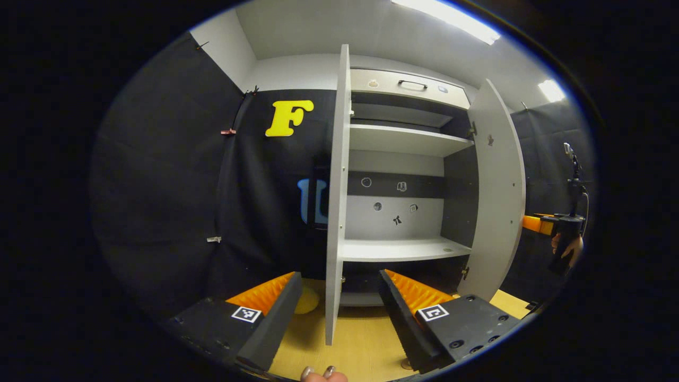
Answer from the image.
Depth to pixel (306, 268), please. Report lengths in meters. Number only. 0.919
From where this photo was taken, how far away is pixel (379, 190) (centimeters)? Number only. 74.1
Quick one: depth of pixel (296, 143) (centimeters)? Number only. 90.6
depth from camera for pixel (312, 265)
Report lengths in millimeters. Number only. 924
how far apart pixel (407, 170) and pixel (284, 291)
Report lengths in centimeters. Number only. 76.0
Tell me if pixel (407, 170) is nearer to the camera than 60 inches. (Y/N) Y
